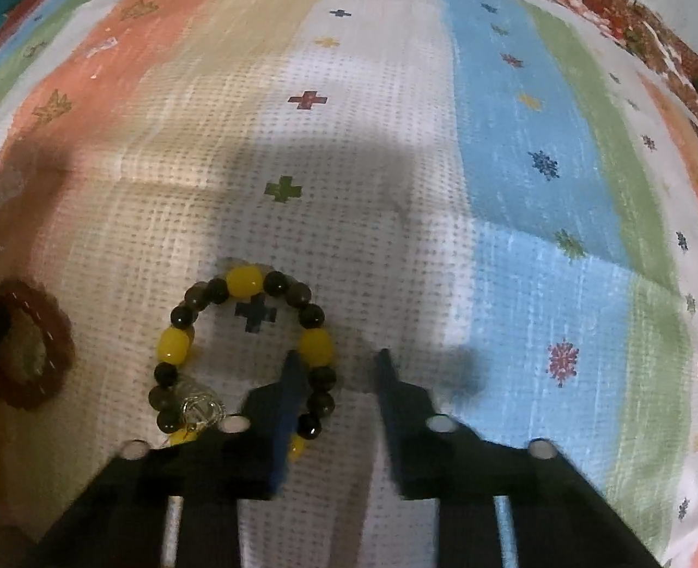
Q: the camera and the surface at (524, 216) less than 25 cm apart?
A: Yes.
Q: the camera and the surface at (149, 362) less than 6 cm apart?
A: No.
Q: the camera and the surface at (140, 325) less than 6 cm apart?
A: No.
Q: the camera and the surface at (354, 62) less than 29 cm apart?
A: Yes.
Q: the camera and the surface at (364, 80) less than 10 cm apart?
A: No.
